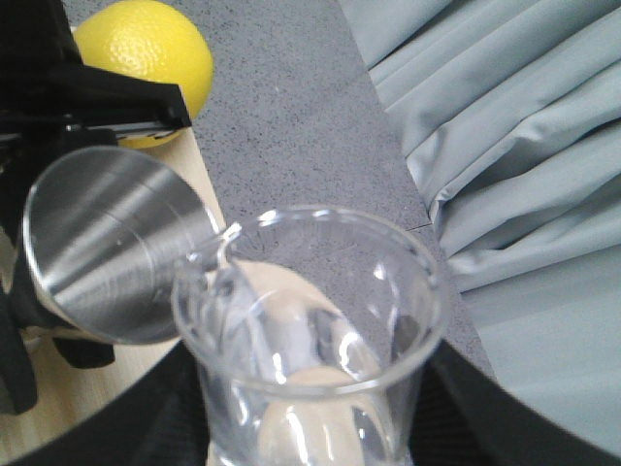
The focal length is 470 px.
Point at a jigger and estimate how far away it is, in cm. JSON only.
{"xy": [111, 216], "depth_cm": 12.0}
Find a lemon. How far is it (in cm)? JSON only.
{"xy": [143, 39], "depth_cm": 21.5}
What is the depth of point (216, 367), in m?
0.085
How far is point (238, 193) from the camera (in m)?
0.338
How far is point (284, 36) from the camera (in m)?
0.468
